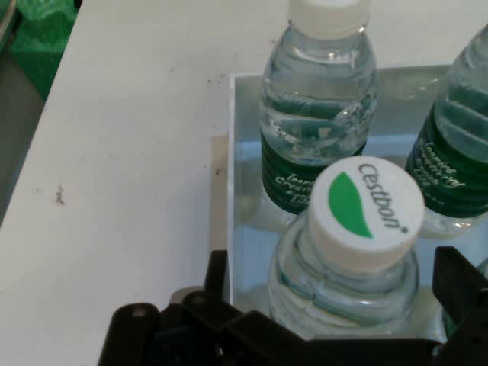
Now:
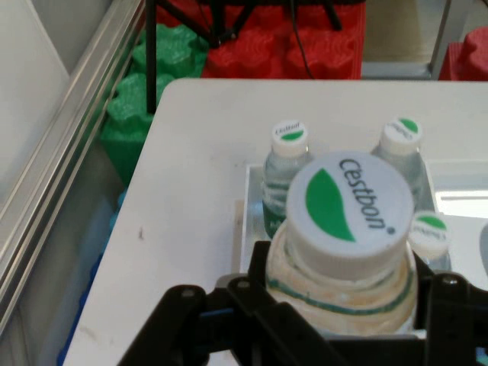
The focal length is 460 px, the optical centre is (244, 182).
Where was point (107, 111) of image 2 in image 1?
[18, 8]
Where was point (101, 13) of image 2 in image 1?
out of view
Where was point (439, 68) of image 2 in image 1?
out of view
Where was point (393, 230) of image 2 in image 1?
moved
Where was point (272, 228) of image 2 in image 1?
[279, 186]
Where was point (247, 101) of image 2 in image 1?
out of view
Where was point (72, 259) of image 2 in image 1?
out of view
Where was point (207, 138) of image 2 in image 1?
[164, 39]
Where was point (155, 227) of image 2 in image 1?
[84, 183]
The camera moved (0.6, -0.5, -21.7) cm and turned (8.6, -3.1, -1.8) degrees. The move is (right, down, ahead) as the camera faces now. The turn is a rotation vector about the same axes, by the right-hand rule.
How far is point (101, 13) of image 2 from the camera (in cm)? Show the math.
Same point in image 1: out of view, so can't triangulate
Estimated depth ≈ 93.0 cm
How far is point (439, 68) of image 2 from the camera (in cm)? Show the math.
Same point in image 1: out of view, so can't triangulate
Estimated depth ≈ 134.7 cm
